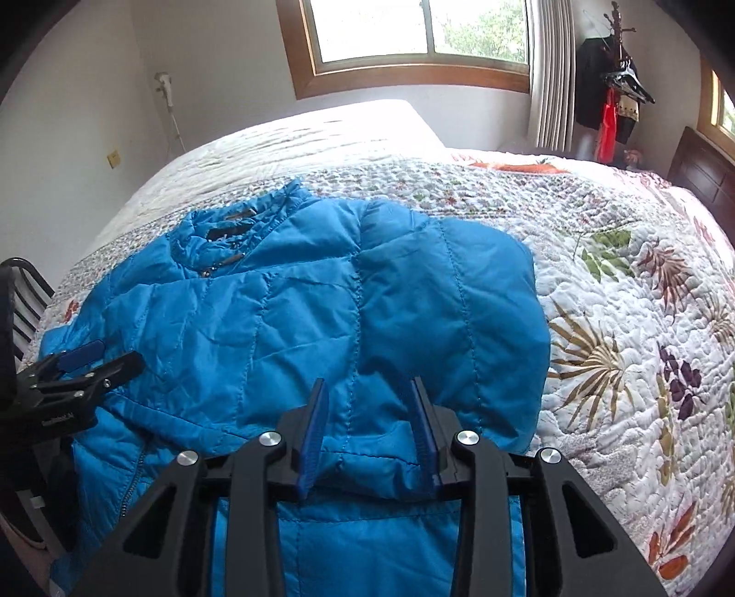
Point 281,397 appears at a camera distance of 13.8 cm.
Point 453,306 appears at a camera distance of 13.4 cm.
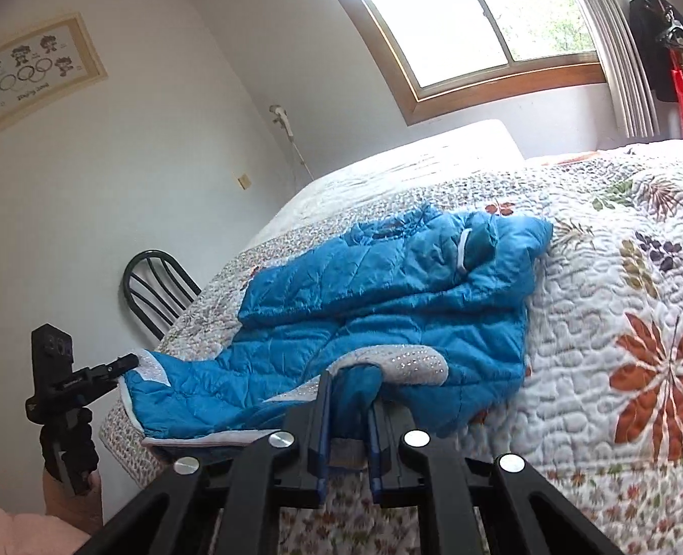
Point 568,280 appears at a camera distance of 26.8 cm.
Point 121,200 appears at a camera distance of 120.0 cm.
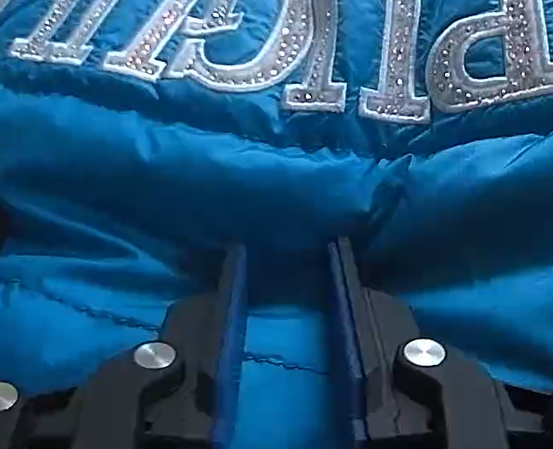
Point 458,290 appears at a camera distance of 10.7 cm.
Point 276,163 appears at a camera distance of 12.1 cm.
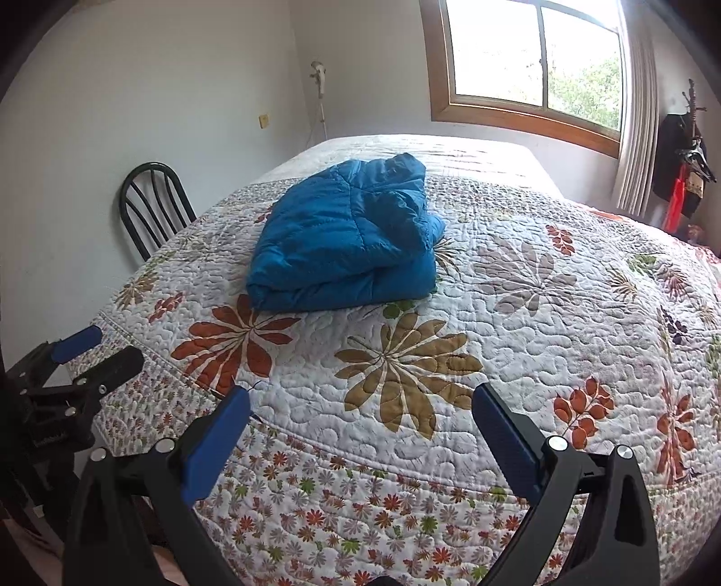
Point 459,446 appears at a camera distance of 19.3 cm.
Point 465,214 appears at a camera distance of 46.0 cm.
